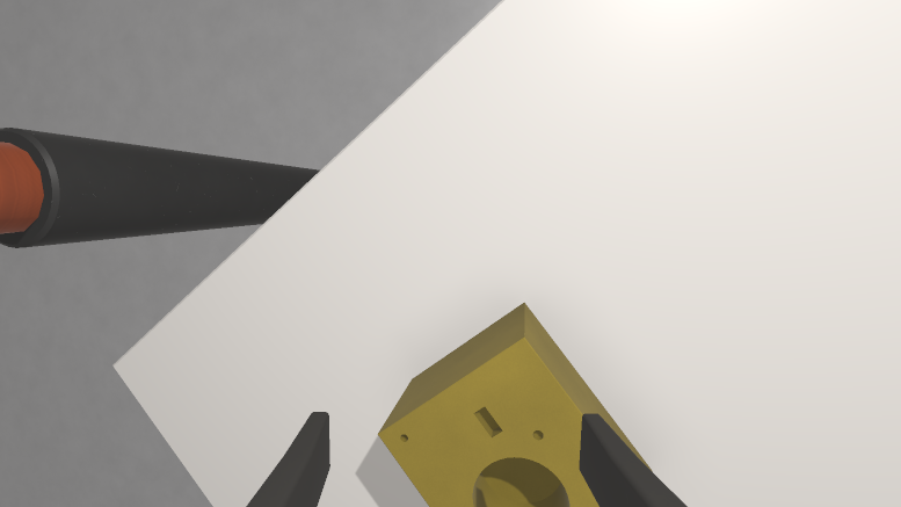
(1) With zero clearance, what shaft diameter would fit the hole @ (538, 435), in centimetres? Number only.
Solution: 0.5
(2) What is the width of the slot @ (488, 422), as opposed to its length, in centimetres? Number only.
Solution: 0.7
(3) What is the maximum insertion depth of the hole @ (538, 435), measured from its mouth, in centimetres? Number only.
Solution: 0.3
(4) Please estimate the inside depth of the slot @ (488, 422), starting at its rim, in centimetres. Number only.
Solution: 0.7
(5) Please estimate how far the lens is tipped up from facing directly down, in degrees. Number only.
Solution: 12
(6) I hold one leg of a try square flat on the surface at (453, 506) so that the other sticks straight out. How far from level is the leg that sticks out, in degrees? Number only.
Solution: 90
